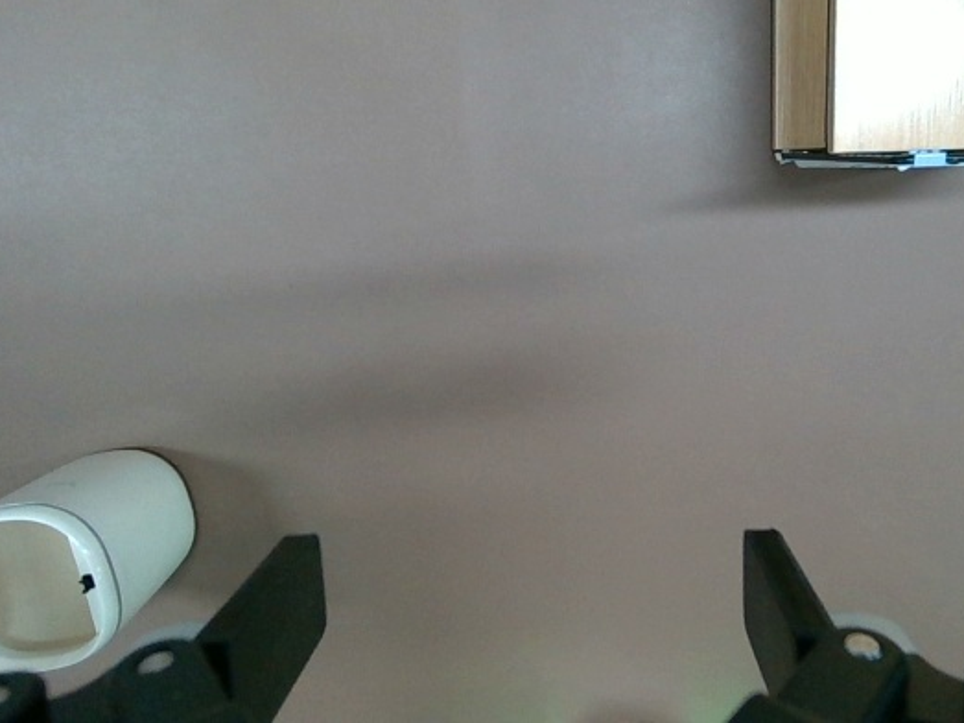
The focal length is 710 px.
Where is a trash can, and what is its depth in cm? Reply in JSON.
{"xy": [83, 543], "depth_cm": 51.6}
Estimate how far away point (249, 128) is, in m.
0.595
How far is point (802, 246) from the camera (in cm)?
60.5
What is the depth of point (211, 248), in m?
0.614
